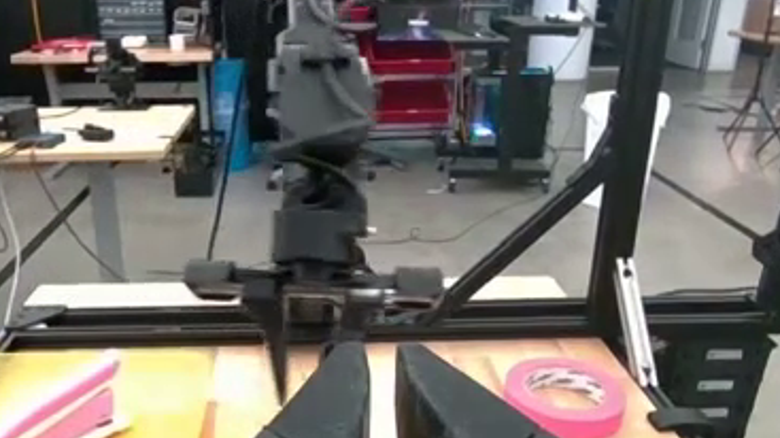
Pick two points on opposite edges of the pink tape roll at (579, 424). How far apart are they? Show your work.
Actual size ≈ 12.4 cm
Edges: (513, 366), (619, 425)
Size in the image = √((619 − 513)² + (425 − 366)²) = 121 px
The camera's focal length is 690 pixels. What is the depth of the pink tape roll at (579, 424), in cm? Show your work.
Depth = focal length × actual size / size in the image = 690 × 12.4 / 121 = 70.7 cm
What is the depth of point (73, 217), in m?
3.568
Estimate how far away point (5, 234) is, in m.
3.441
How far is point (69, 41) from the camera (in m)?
4.070
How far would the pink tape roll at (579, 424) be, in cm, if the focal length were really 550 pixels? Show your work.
Depth = focal length × actual size / size in the image = 550 × 12.4 / 121 = 56.4 cm
